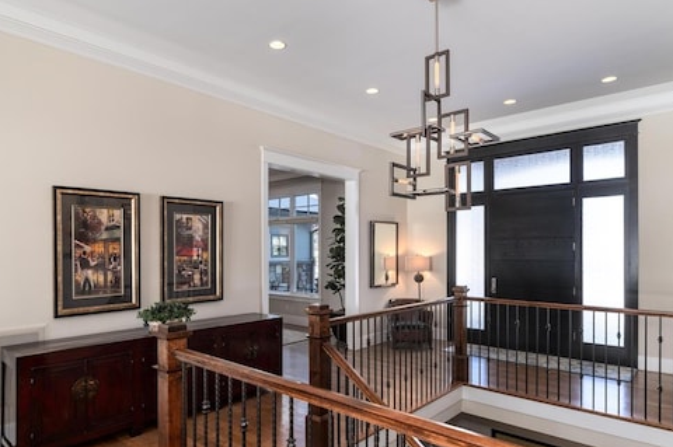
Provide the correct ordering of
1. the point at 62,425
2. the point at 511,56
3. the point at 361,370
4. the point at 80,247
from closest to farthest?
the point at 62,425 → the point at 80,247 → the point at 511,56 → the point at 361,370

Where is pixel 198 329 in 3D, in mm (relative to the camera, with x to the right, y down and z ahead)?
(-1249, 965, 3799)

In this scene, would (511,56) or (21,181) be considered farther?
(511,56)

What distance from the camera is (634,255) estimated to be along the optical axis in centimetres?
547

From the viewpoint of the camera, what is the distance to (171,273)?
419cm

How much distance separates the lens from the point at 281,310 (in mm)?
9065

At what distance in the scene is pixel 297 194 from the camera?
28.8 feet

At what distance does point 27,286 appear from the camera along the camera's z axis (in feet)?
10.8

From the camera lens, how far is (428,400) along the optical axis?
14.5 ft

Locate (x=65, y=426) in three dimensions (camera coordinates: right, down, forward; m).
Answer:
(-1.98, 1.49, 3.00)

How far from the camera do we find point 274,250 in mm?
9420

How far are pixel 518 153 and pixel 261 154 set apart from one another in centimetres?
381

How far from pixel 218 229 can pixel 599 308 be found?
3.99 meters

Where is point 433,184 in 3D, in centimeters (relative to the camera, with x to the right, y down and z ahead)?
(166, -66, 753)

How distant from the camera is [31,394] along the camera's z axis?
2.86 m

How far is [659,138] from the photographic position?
5.47 meters

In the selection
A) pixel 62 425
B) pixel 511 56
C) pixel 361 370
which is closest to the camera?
pixel 62 425

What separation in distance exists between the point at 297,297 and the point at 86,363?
226 inches

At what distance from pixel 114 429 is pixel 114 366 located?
0.50m

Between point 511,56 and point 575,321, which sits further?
point 575,321

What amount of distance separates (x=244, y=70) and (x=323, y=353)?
3.06 m

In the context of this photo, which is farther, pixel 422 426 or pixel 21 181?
pixel 21 181

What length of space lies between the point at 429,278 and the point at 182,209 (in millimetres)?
4487
